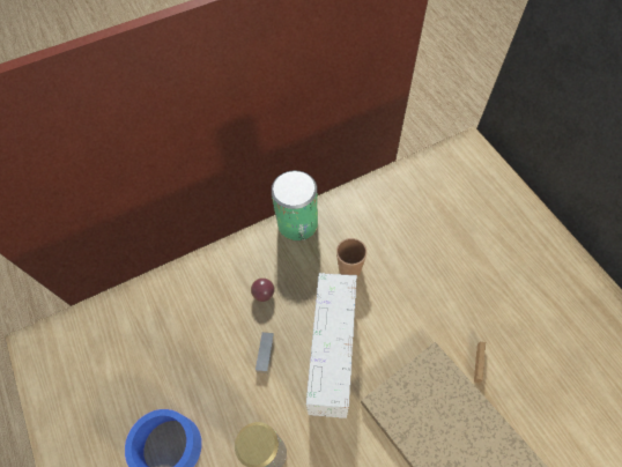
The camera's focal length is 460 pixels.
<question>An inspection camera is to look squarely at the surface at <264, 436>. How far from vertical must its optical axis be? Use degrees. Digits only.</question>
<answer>1</answer>
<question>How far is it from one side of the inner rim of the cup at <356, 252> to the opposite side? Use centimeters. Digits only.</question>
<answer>5</answer>
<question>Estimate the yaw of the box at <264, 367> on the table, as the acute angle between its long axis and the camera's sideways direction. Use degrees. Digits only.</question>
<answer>83</answer>
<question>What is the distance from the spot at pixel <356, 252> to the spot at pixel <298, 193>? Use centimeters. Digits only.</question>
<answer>14</answer>
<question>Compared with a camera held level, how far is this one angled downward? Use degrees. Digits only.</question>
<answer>59</answer>
